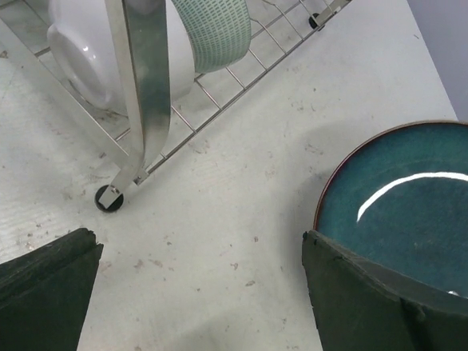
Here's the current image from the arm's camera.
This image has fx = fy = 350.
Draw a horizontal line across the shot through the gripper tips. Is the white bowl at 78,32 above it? Yes.
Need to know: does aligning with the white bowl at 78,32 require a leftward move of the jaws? Yes.
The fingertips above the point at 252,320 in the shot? Yes.
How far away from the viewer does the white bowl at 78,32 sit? 19.9 cm.
